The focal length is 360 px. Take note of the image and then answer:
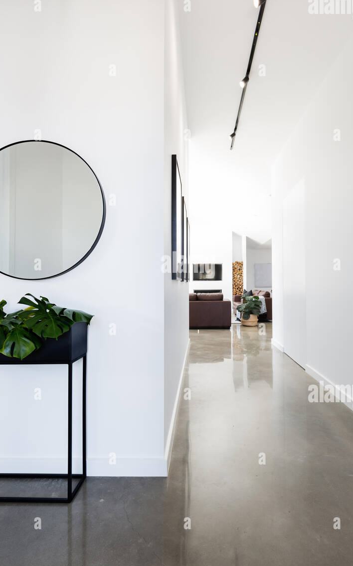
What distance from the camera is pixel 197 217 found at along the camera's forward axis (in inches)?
460

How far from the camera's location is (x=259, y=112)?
14.5ft

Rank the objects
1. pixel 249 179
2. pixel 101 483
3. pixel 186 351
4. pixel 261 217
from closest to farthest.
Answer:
pixel 101 483
pixel 186 351
pixel 249 179
pixel 261 217

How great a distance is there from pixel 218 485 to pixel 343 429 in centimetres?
118

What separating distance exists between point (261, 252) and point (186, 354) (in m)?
11.9

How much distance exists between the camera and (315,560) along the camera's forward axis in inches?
49.3

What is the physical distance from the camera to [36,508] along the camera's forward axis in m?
1.62

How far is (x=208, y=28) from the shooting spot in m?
3.09

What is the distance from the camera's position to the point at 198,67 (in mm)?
3670

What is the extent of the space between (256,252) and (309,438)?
14095 mm

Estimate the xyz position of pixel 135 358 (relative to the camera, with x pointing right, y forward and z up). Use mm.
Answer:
(-219, 1914, -403)

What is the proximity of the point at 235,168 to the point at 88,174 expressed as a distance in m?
5.17

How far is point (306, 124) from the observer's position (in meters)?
4.17

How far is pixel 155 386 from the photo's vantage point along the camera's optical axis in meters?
1.90

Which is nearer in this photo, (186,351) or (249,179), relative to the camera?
(186,351)

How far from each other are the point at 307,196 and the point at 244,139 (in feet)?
5.80

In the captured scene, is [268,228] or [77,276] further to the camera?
[268,228]

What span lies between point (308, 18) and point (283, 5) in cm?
25

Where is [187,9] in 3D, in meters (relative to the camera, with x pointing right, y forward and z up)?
(0.09, 2.88, 2.18)

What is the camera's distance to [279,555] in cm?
128

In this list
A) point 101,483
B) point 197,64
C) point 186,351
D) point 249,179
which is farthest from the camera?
point 249,179

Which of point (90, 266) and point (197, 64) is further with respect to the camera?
point (197, 64)

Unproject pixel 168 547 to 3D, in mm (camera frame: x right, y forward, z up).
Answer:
(-28, 1331, -997)
